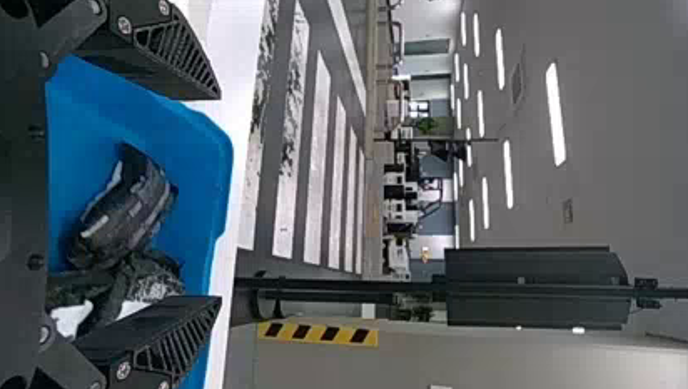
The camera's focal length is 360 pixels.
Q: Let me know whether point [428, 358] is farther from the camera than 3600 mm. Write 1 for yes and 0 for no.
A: 0
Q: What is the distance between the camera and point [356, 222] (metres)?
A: Estimated at 6.126 m.
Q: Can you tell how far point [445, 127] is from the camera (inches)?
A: Its depth is about 329.7 in.
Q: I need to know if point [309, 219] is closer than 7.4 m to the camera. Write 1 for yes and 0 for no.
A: 1
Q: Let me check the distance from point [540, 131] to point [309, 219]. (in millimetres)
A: Close to 3534 mm.
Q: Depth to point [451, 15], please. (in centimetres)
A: Roughly 766.5 cm.
